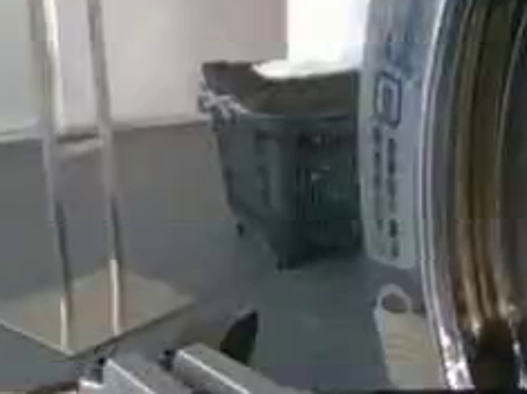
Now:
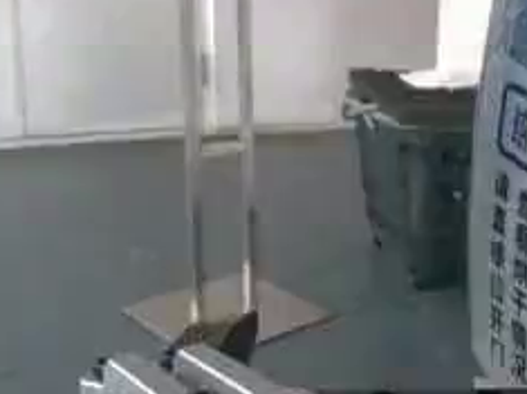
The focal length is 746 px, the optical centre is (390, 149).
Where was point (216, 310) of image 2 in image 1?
[84, 305]
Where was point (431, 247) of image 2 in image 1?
[292, 227]
